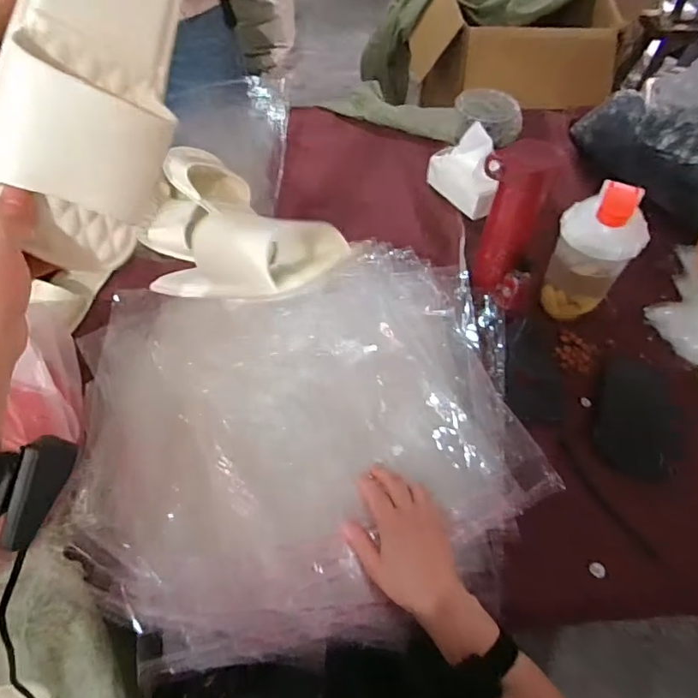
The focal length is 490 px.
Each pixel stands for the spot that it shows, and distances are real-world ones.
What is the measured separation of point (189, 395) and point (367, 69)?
225.8cm

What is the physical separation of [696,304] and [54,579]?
85.6 cm

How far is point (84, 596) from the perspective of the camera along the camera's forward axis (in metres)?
0.469

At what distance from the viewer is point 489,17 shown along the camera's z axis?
1.801 metres

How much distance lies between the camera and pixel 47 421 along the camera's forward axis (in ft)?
1.601

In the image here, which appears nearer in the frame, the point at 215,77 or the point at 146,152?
the point at 146,152

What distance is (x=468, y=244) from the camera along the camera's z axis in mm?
870

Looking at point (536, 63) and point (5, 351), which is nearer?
point (5, 351)

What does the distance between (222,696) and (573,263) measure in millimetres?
702

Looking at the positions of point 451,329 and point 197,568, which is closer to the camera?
point 197,568

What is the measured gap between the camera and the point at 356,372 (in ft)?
2.039

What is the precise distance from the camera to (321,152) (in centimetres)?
103.8

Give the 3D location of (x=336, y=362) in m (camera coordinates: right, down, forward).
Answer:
(-0.017, 0.018, 0.633)

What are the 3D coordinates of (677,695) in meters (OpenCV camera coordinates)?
(0.732, 0.771, 1.095)

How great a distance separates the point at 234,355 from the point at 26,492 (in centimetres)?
33.0

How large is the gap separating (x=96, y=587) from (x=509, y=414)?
0.483m

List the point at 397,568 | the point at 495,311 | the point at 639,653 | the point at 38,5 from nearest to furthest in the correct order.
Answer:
the point at 38,5
the point at 397,568
the point at 495,311
the point at 639,653

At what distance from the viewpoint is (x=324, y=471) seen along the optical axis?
546 millimetres

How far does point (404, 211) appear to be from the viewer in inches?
34.84

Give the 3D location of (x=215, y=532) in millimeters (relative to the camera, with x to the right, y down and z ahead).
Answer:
(-138, 189, 499)

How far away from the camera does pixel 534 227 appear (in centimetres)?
68.5

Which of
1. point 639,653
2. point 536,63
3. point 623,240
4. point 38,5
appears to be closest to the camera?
point 38,5

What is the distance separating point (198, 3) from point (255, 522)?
1.057 meters
